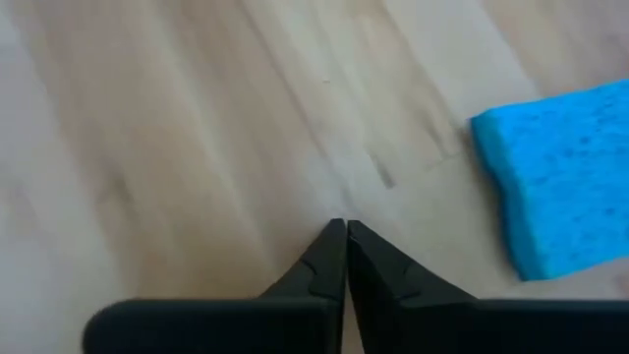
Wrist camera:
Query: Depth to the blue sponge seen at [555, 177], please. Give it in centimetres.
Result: 9 cm
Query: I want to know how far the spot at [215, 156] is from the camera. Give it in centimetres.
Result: 9 cm
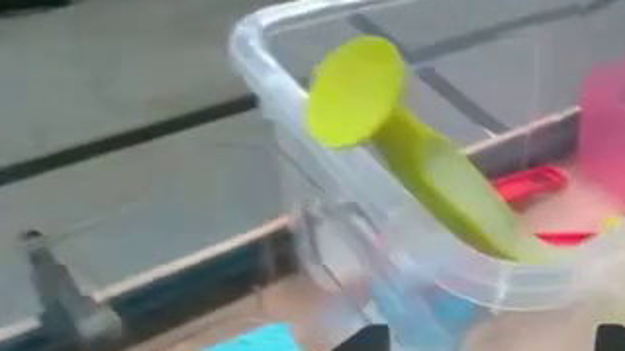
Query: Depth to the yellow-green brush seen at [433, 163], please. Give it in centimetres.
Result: 18 cm
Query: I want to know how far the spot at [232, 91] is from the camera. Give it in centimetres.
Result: 217 cm
